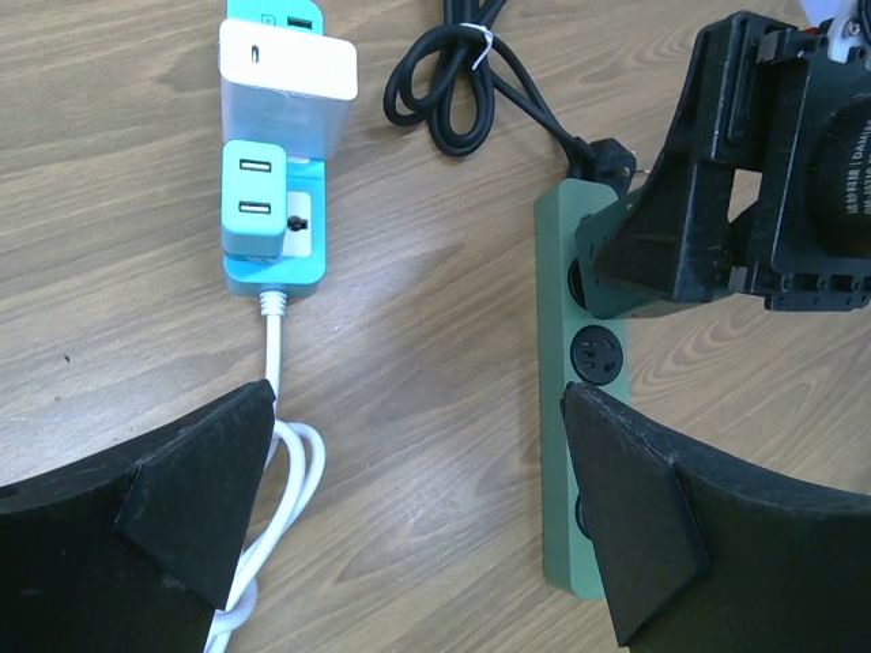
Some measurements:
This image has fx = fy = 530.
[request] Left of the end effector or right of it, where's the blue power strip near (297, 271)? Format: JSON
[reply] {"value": "left"}
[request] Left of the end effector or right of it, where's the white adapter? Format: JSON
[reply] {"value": "left"}
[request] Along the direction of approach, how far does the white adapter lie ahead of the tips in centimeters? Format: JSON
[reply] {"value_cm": 13.6}
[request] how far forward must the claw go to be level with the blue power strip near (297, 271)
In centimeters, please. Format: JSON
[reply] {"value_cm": 10.8}
